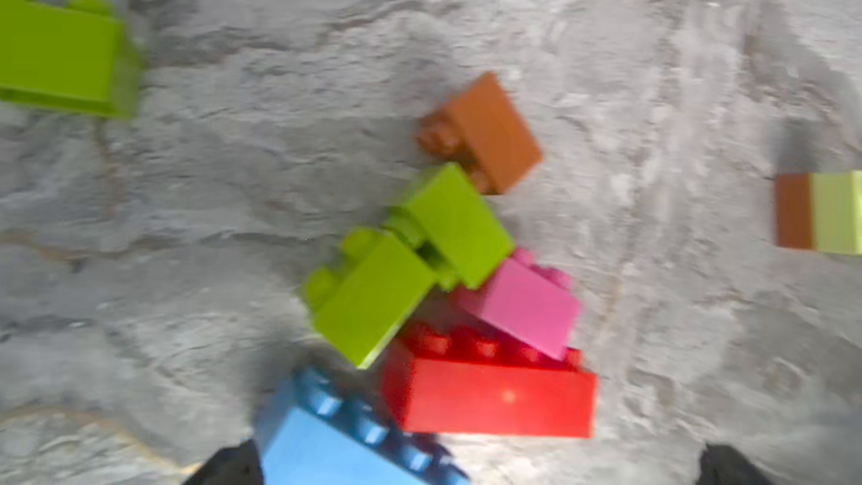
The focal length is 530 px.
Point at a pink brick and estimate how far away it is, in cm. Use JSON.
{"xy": [525, 305], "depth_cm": 16.9}
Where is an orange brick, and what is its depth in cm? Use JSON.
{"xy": [484, 133], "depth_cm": 16.4}
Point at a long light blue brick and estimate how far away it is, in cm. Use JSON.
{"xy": [366, 468], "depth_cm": 14.7}
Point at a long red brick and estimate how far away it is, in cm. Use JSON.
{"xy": [491, 395], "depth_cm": 16.2}
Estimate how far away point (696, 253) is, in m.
0.24
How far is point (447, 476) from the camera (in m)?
0.16
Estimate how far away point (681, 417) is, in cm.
22.9
